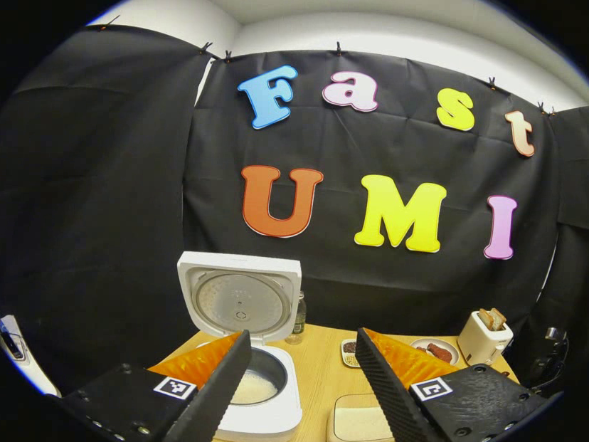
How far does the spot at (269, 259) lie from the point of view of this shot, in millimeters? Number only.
404

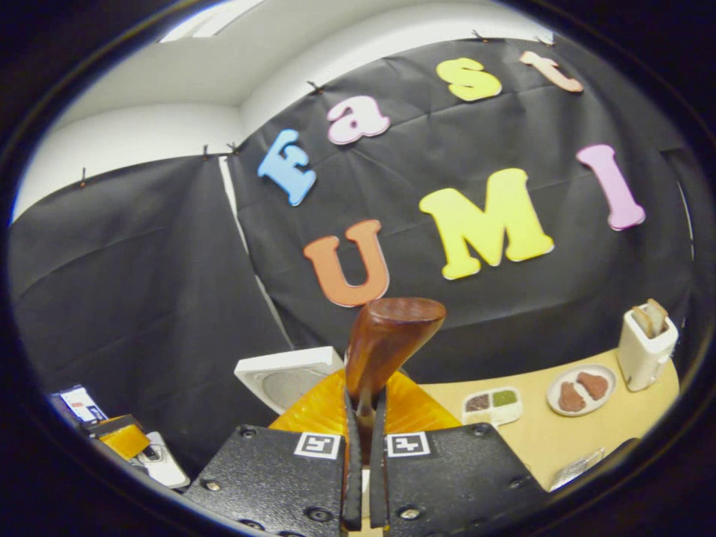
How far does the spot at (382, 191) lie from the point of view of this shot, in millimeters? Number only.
768

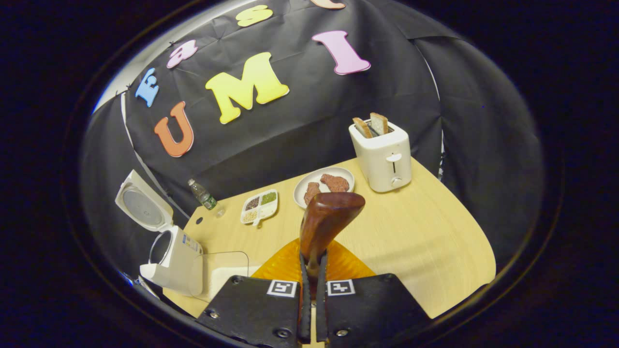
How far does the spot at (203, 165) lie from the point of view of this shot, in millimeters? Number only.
689

